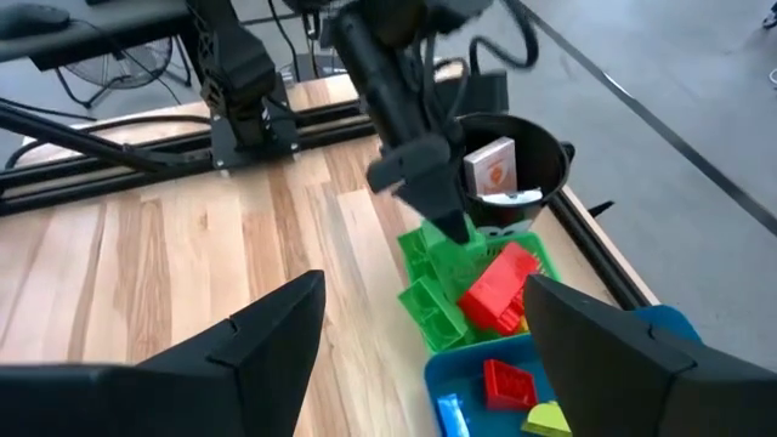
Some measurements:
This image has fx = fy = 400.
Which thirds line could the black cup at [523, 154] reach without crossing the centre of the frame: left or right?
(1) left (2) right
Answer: 2
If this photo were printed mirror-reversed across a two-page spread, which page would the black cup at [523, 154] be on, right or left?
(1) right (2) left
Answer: 2
